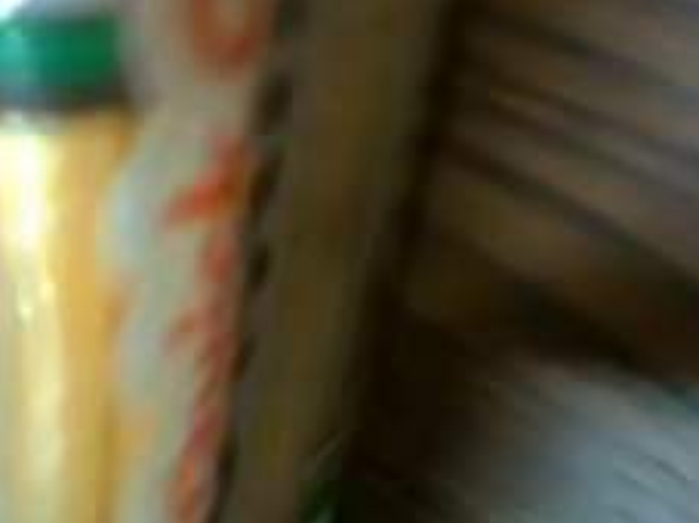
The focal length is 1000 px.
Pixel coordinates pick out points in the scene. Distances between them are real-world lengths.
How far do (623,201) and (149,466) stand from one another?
0.053 metres

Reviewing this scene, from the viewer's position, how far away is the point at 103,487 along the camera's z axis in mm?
69

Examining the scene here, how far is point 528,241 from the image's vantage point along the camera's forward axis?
0.350 feet

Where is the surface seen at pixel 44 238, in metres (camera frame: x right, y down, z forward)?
(-0.020, -0.002, 0.063)

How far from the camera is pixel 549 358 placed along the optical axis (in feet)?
0.361

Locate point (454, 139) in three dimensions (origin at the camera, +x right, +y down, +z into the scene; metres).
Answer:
(0.010, -0.012, 0.106)

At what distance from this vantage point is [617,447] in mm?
111

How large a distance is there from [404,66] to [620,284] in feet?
0.096

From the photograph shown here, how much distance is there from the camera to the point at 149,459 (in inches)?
2.75

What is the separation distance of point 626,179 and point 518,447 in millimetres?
32

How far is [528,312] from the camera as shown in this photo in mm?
109

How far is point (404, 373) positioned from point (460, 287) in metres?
0.013

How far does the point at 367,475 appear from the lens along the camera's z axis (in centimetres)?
12.7

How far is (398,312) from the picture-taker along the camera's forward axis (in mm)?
116

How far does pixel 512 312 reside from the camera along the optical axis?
110mm

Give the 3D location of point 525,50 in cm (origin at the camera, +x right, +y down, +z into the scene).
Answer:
(1.5, -1.9, 10.0)

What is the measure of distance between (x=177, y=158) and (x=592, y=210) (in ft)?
0.169
